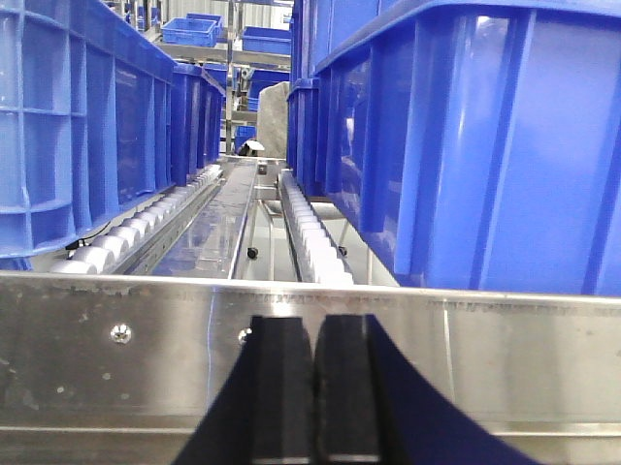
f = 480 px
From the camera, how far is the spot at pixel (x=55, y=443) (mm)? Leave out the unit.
228

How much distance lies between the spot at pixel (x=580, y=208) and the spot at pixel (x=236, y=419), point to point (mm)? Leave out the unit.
246

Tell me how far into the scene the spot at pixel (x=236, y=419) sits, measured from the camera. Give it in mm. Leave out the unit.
78

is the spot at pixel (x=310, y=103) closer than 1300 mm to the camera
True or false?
True.

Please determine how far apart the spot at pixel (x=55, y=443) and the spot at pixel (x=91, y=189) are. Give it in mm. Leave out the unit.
183

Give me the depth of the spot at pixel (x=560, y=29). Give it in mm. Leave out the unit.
229

